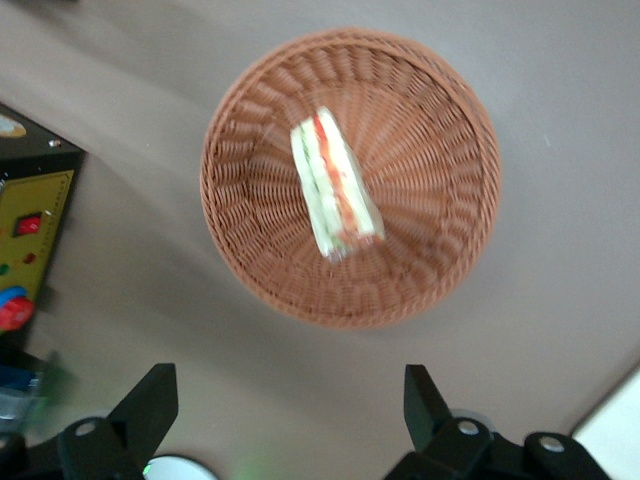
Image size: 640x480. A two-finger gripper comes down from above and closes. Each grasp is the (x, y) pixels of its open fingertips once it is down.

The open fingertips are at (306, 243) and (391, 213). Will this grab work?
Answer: Yes

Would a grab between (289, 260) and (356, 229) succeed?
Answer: No

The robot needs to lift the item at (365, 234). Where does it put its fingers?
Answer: [[303, 224], [374, 190]]

